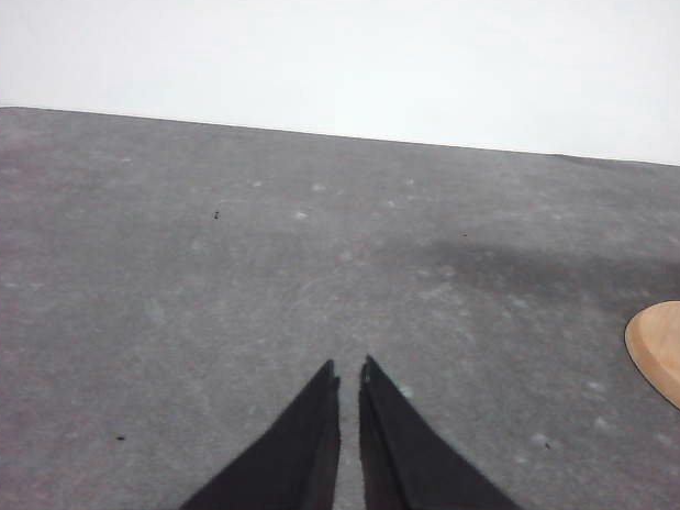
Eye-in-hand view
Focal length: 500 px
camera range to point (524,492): 24 cm.
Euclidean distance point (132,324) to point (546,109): 63 cm.
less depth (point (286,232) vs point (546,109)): Point (286,232).
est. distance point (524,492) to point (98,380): 23 cm.
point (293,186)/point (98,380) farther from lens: Point (293,186).
